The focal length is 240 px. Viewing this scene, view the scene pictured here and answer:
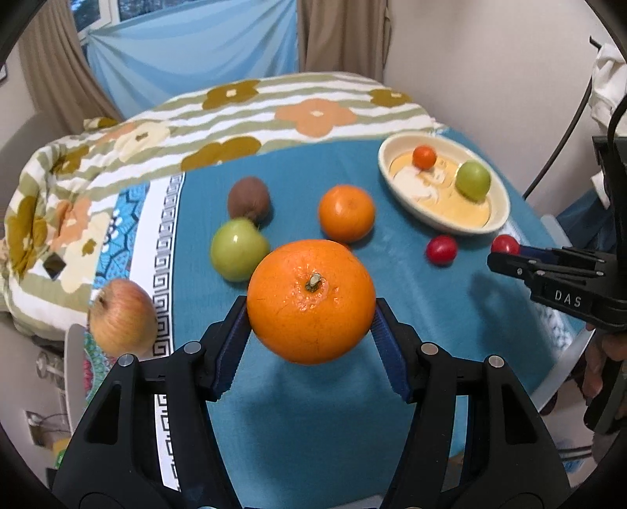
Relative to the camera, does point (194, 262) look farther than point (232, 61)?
No

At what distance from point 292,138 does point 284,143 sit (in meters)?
0.038

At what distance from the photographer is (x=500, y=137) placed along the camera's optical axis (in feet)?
2.141

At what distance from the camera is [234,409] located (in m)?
0.154

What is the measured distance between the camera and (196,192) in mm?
297

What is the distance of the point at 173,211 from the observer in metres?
0.277

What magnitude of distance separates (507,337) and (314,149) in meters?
0.361

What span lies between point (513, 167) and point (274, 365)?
985 mm

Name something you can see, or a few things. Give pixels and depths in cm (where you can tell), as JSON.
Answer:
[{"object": "reddish apple", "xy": [122, 316], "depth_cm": 13.9}, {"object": "flowered blanket", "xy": [243, 114], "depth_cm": 78.7}, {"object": "cable", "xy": [564, 137]}]

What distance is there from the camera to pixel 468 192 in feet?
0.903

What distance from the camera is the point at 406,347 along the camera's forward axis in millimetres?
74

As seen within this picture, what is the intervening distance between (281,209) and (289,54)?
1416 millimetres

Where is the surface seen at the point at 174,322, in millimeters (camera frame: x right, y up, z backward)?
(-132, -80, -195)

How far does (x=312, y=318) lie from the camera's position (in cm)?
8.7

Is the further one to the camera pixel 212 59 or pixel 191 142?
pixel 212 59

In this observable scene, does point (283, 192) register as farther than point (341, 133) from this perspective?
No

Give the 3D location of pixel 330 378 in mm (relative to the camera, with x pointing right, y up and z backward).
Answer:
(15, -113, -173)

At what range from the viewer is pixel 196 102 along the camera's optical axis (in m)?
0.889
